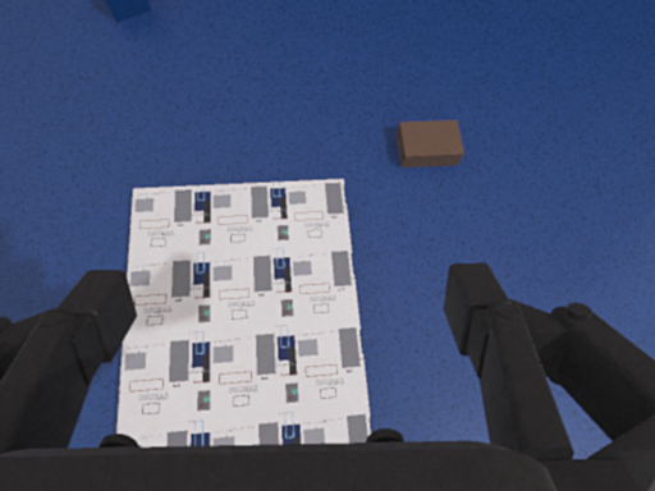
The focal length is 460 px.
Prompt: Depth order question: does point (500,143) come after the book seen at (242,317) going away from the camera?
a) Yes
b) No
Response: a

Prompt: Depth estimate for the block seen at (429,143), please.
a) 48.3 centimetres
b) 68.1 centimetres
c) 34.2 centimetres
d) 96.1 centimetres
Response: c

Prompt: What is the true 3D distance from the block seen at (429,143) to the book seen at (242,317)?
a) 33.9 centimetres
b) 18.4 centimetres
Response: b

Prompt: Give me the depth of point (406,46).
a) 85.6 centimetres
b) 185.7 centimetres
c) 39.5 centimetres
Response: c

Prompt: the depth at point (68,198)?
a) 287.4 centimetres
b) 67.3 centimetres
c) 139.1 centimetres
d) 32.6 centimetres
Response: d

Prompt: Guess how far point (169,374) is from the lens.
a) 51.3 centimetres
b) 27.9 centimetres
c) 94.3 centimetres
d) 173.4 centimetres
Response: b

